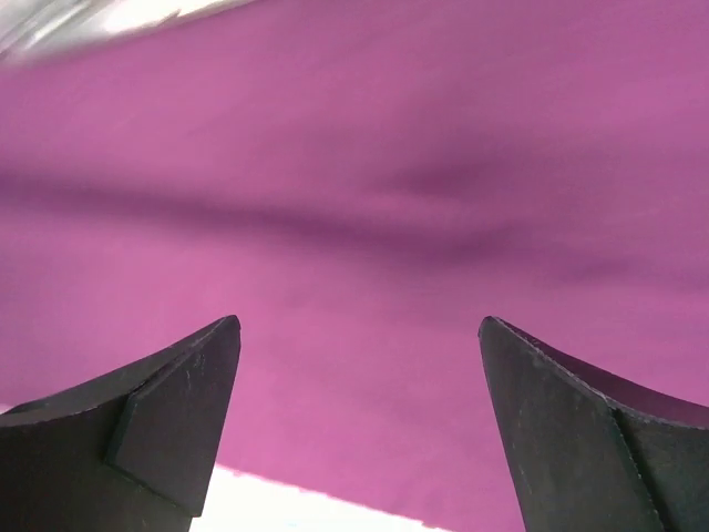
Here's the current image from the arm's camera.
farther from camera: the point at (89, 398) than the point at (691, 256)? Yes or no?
No.
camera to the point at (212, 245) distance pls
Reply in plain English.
It's roughly 23.6 cm from the lens.
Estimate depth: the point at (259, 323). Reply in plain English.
25.8 cm from the camera.
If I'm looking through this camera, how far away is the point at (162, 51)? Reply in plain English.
Somewhere near 18.6 cm.
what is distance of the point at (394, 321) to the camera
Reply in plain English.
23.3 cm from the camera.
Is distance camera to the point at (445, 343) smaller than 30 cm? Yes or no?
Yes.
